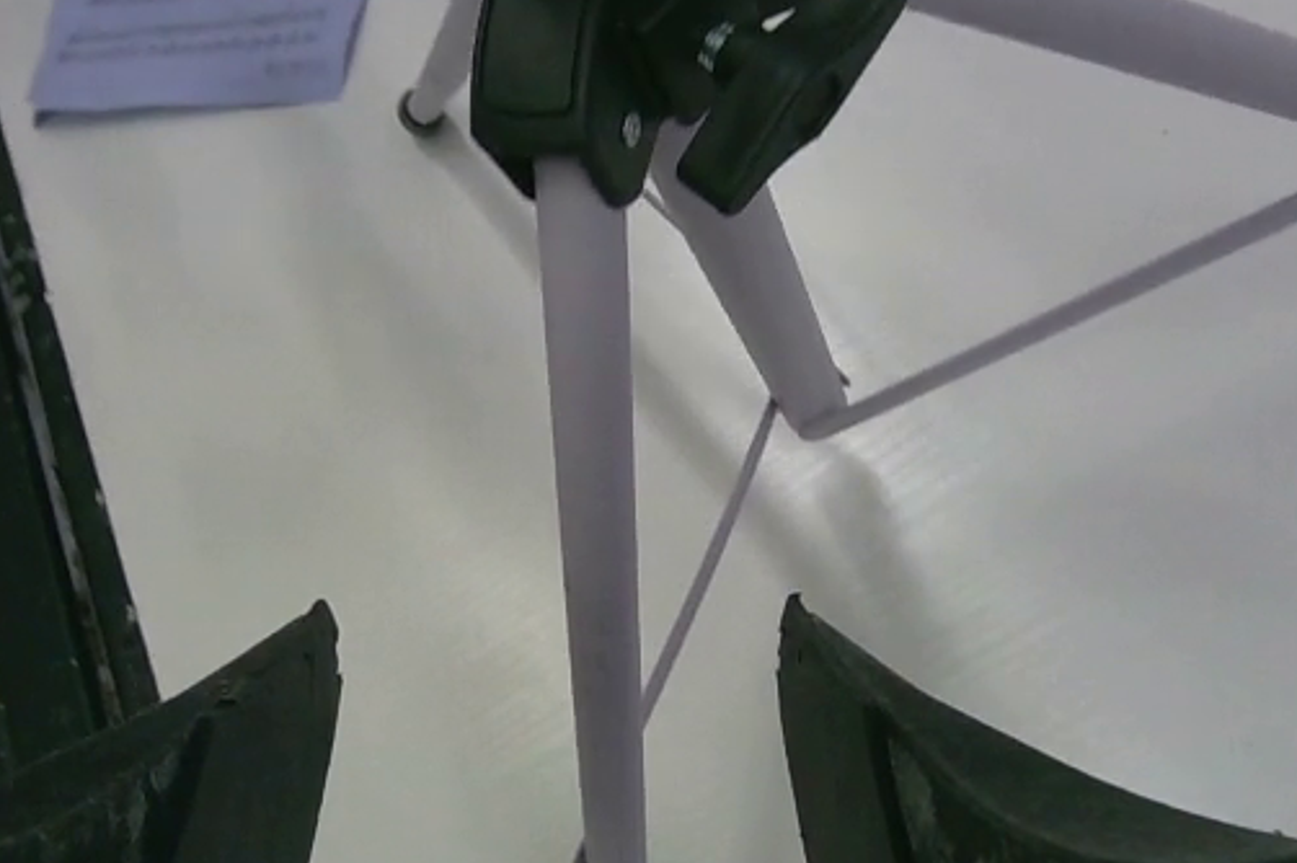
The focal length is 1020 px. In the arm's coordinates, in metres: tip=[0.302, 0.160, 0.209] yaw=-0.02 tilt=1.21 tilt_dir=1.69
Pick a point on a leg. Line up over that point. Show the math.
Leg: at (598, 657)
Where the gripper would land: (632, 672)
Error right in the image ≈ -0.005 m
Error up in the image ≈ 0.003 m
Image right, in the arm's axes = (cos(yaw), sin(yaw)) = (cos(-0.02), sin(-0.02)) = (1.000, -0.020)
Image up, in the arm's axes = (-sin(yaw), cos(yaw)) = (0.020, 1.000)
Move = error right × image right + error up × image up = -0.005 × (1.000, -0.020) + 0.003 × (0.020, 1.000) = (-0.005, 0.003) m
Target = tip + move = (0.302, 0.160) + (-0.005, 0.003) = (0.297, 0.163) m
Length of the move = √((-0.005)² + 0.003²) = 0.006 m
Lined up before the move (within 0.02 m)? 0.006 < 0.02, so yes
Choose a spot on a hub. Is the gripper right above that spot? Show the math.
Hub: at (618, 11)
Where the gripper would land: (632, 672)
Error right in the image ≈ 0.024 m
Error up in the image ≈ 0.074 m
Image right, in the arm's axes = (cos(yaw), sin(yaw)) = (cos(-0.02), sin(-0.02)) = (1.000, -0.020)
Image up, in the arm's axes = (-sin(yaw), cos(yaw)) = (0.020, 1.000)
Move = error right × image right + error up × image up = 0.024 × (1.000, -0.020) + 0.074 × (0.020, 1.000) = (0.025, 0.074) m
Target = tip + move = (0.302, 0.160) + (0.025, 0.074) = (0.327, 0.234) m
Length of the move = √(0.025² + 0.074²) = 0.078 m
Lined up (within 0.02 m)? 0.078 ≥ 0.02, so no
